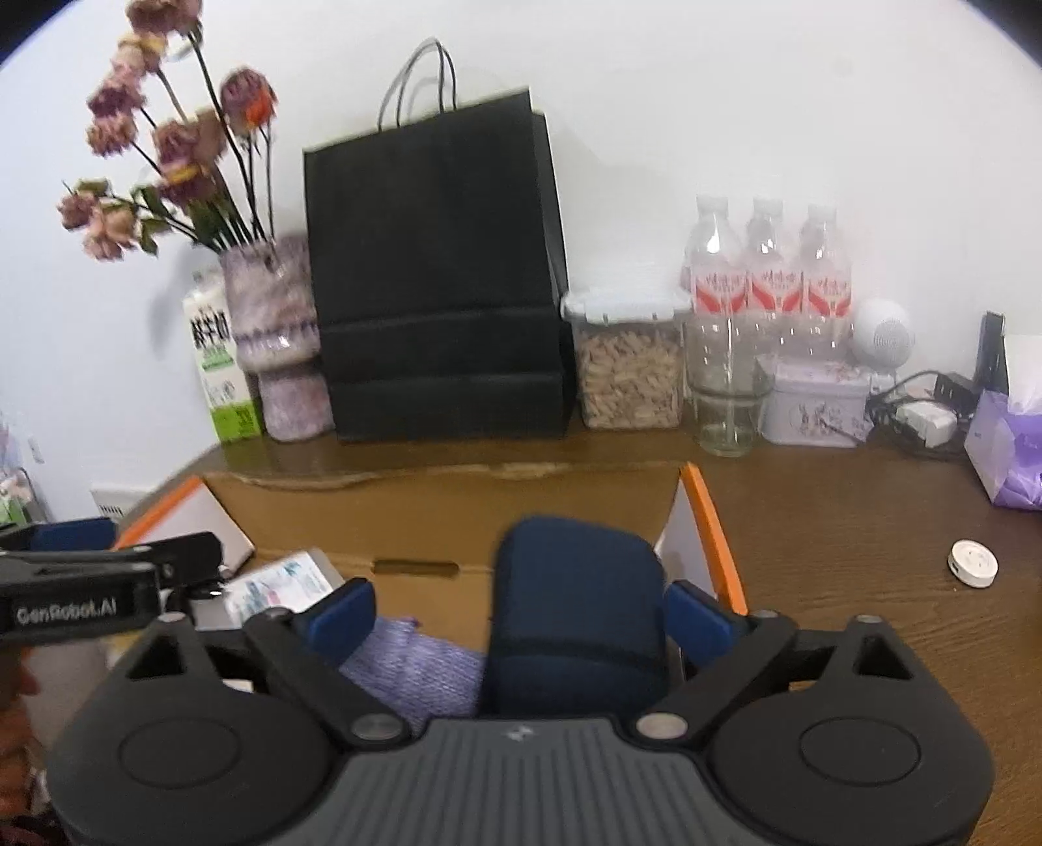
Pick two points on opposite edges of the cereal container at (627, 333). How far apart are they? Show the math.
Physical size ≈ 9.8 cm
Edge pixels: (576, 359), (683, 358)
Size in the image = sqrt((683 - 576)^2 + (359 - 358)^2) = 107 px
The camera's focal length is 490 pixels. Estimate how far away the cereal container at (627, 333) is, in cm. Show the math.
Distance from the camera = focal length * physical size / size in the image = 490 * 9.8 / 107 = 44.9 cm
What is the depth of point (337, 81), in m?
0.42
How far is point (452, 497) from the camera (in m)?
0.27
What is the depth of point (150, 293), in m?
0.61
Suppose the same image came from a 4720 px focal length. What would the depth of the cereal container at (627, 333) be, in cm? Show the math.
Distance from the camera = focal length * physical size / size in the image = 4720 * 9.8 / 107 = 432.3 cm
